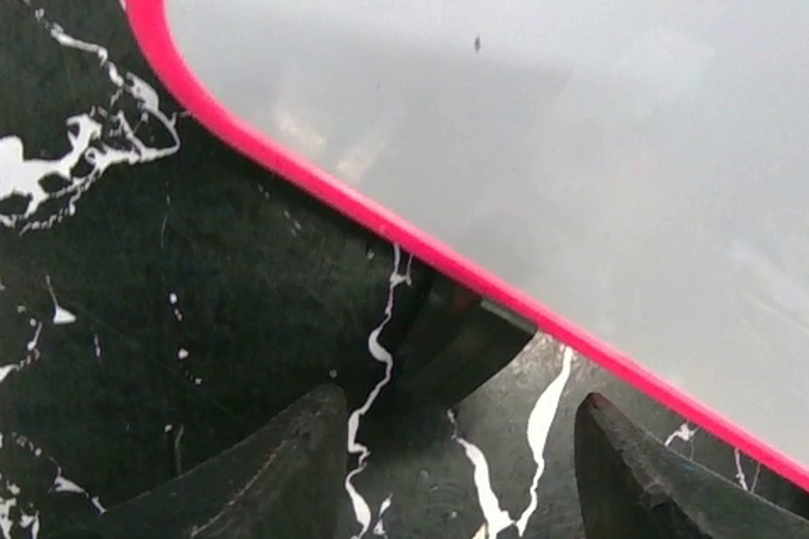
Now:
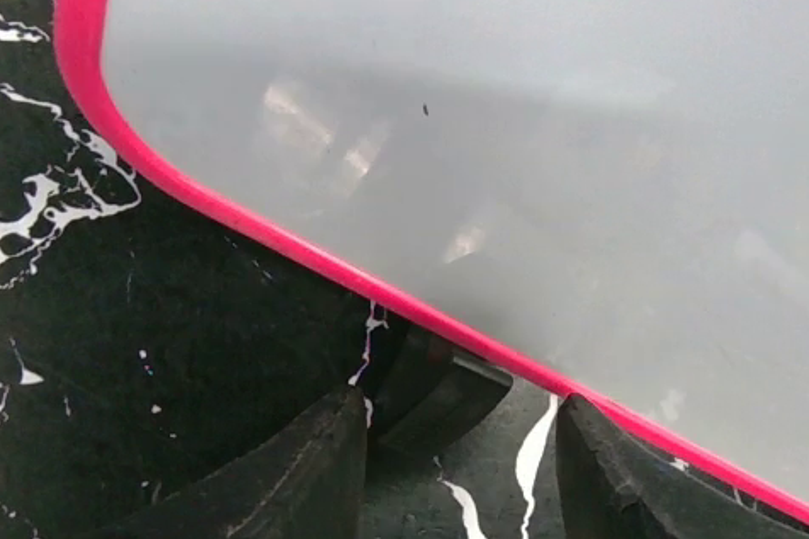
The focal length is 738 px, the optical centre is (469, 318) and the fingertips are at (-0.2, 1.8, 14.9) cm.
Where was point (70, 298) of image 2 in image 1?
[106, 239]
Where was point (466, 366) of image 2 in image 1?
[492, 310]
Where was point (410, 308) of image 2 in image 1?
[438, 257]
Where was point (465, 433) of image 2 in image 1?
[481, 385]
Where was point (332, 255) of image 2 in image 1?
[366, 202]
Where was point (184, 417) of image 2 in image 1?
[210, 362]
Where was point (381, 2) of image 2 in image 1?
out of view
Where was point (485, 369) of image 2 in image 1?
[509, 315]
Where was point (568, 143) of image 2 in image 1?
[581, 125]
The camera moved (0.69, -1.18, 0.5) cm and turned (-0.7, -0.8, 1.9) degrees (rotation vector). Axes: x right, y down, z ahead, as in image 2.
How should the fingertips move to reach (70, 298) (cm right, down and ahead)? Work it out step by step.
Same point in image 1: (106, 239)
Lens distortion: small
Without the rotation = (106, 239) rotated by (0.7, 0.8, -1.9) degrees = (116, 242)
Parallax in y = 242 - 298 = -56 px
Pixels from centre = 242 - 318 = -76 px
Depth = (focal length × move down - pixels from centre × move ahead) / parallax = (738 × (-1.18) - (-76) × 0.5) / (-56) = (-870.84 - (-38)) / (-56) = -832.84 / (-56) = 14.9 cm
Right of the camera = (x - centre x) × depth / focal length = (70 - 469) × 14.9 / 738 = -8.1 cm
Down from the camera = (y - centre y) × depth / focal length = (298 - 318) × 14.9 / 738 = -0.4 cm
From the fingertips = (right, down, depth) - fingertips = (-8.1, -0.4, 14.9) - (-0.2, 1.8, 14.9) = (-7.9, -2.2, 0.0) cm
Between the fingers? no
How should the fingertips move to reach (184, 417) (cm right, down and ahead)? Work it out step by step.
Same point in image 1: (210, 362)
Lens distortion: small
Without the rotation = (210, 362) rotated by (0.7, 0.8, -1.9) degrees = (223, 361)
Parallax in y = 361 - 417 = -56 px
Pixels from centre = 361 - 318 = 43 px
Depth = (focal length × move down - pixels from centre × move ahead) / parallax = (738 × (-1.18) - 43 × 0.5) / (-56) = (-870.84 - 21.5) / (-56) = -892.34 / (-56) = 15.9 cm
Right of the camera = (x - centre x) × depth / focal length = (184 - 469) × 15.9 / 738 = -6.1 cm
Down from the camera = (y - centre y) × depth / focal length = (417 - 318) × 15.9 / 738 = 2.1 cm
From the fingertips = (right, down, depth) - fingertips = (-6.1, 2.1, 15.9) - (-0.2, 1.8, 14.9) = (-5.9, 0.3, 1.0) cm
Between the fingers? no
